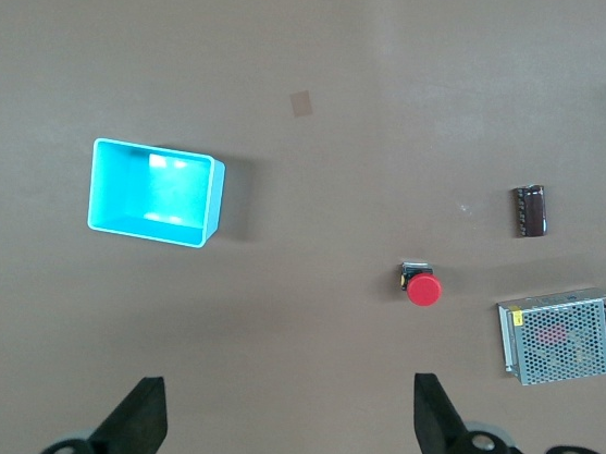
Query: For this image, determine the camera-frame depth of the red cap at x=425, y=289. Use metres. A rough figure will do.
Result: around 0.48 metres
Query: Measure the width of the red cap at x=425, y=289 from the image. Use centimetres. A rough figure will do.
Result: around 4 centimetres
